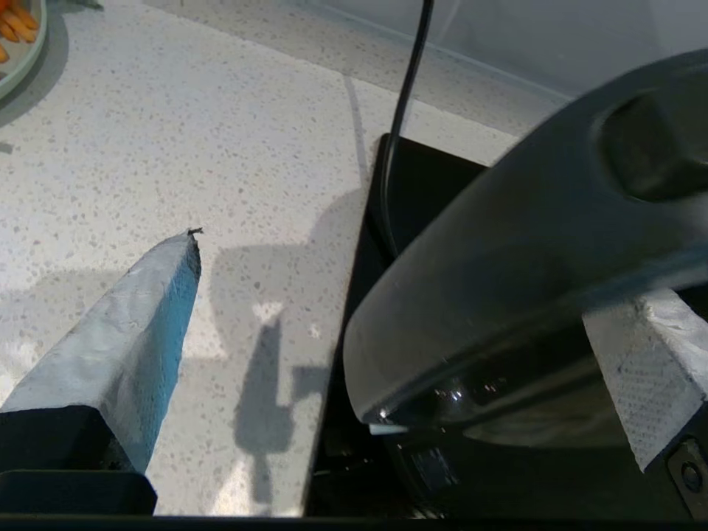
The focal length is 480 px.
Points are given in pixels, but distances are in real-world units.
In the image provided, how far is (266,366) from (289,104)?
0.704 feet

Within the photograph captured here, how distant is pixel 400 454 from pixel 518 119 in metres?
0.311

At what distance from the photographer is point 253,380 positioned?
0.890 ft

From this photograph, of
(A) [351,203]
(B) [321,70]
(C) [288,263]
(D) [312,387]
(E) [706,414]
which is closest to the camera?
(E) [706,414]

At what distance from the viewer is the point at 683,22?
35.4cm

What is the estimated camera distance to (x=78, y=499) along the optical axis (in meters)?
0.060

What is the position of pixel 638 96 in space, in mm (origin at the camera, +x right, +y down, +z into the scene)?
(50, -29, 85)

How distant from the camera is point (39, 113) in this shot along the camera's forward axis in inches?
12.36

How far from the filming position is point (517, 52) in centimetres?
39.2

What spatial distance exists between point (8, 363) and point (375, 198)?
248 millimetres

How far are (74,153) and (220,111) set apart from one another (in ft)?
0.349

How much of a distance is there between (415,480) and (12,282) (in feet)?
0.805

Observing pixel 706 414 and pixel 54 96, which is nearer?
pixel 706 414

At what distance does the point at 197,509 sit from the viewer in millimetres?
233

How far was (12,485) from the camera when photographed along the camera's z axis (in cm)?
6.1

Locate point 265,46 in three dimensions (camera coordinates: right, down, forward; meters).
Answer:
(-0.074, -0.181, 0.395)

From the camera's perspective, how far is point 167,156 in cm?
32.7

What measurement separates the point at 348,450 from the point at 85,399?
8.28 inches

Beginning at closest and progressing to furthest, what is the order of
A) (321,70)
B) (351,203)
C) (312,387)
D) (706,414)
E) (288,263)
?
(706,414) < (312,387) < (288,263) < (351,203) < (321,70)

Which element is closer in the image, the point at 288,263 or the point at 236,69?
the point at 288,263

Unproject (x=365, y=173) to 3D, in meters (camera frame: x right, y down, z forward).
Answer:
(0.008, -0.071, 0.371)

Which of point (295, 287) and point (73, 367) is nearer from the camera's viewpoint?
point (73, 367)

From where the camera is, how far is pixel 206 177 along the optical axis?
0.328 m
